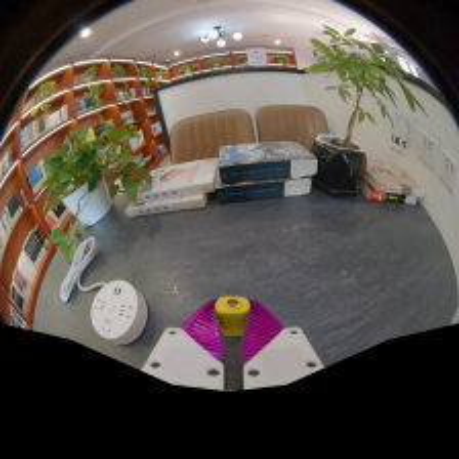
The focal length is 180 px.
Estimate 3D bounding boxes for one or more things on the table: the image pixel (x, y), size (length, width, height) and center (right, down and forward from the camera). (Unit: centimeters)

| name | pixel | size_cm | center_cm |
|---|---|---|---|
| white round power strip | [119, 312] | [10.3, 9.6, 3.1] | [-16.6, 12.6, 20.7] |

